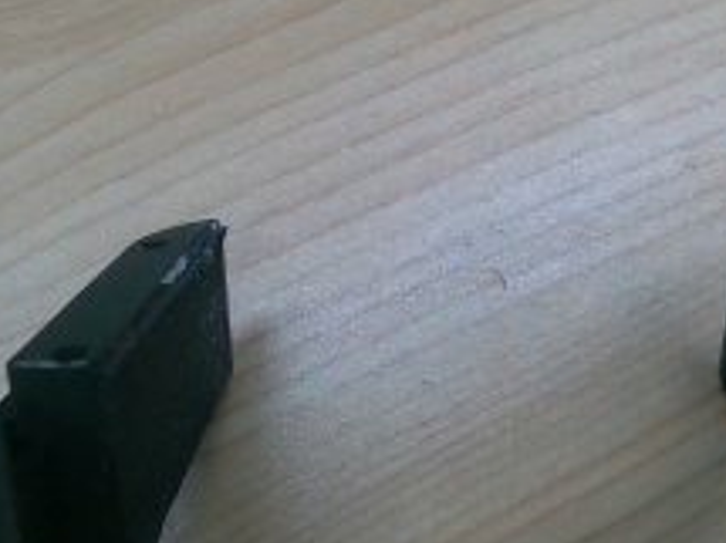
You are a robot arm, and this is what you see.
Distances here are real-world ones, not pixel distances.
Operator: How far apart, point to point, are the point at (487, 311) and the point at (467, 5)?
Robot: 6.3cm.
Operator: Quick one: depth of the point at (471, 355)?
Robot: 10.9cm.
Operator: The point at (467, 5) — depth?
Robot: 13.8cm.
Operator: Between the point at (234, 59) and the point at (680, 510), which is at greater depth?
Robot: The point at (234, 59).
